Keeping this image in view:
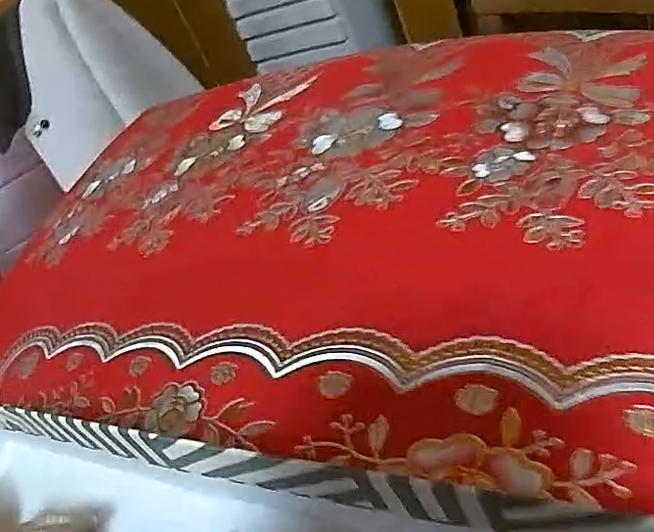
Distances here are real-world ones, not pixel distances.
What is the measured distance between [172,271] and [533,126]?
0.596 ft

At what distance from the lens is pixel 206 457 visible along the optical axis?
156mm

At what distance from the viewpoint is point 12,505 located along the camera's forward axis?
0.226m

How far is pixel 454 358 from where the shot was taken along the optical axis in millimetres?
186

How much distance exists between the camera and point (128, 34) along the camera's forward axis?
70.6 centimetres

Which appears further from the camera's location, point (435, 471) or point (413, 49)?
point (413, 49)

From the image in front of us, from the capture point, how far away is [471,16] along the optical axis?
0.817 metres

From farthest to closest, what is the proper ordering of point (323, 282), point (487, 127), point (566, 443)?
1. point (487, 127)
2. point (323, 282)
3. point (566, 443)

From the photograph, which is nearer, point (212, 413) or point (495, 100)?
point (212, 413)

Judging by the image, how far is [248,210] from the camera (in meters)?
0.302

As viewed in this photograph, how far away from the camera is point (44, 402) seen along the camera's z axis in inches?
10.59

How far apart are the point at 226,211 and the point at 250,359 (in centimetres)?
11.0

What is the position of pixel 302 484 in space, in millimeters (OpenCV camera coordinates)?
(-7, 53, 141)

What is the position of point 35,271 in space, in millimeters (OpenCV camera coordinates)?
(-199, -10, 380)

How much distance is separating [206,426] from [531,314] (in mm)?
119

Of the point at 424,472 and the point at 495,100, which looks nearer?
the point at 424,472

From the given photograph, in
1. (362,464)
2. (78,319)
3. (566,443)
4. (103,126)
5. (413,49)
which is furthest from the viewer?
(103,126)

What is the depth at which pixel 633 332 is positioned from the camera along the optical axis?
16.7cm

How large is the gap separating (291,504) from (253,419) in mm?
49

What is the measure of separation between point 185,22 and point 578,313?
0.928 m

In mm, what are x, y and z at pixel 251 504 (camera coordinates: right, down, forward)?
(-24, 69, 169)

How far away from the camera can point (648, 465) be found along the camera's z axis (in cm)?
13.6

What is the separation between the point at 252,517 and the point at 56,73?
2.269ft
